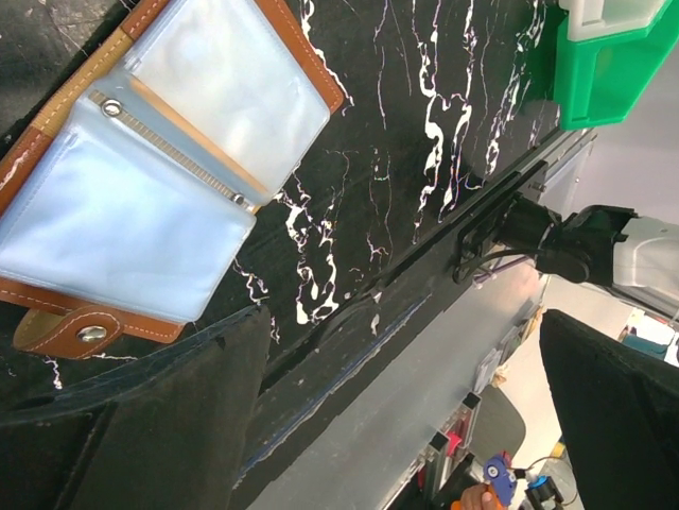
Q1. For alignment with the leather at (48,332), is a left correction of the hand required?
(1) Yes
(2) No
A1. 1

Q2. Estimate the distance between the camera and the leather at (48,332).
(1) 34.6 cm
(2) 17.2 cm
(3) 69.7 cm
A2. 2

